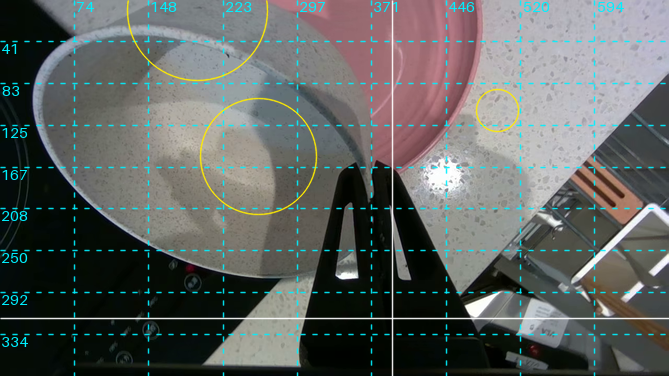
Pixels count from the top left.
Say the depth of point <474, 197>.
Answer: around 221 mm
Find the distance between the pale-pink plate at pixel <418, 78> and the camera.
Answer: around 213 mm
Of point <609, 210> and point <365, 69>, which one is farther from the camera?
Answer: point <609, 210>
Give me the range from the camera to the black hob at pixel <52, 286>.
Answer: around 241 mm
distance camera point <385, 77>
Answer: around 219 mm
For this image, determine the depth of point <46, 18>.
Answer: around 233 mm
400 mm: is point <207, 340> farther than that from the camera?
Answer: no
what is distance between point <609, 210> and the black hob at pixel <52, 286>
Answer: around 629 mm
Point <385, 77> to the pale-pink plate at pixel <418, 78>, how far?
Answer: around 21 mm
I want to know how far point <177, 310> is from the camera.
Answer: around 237 mm
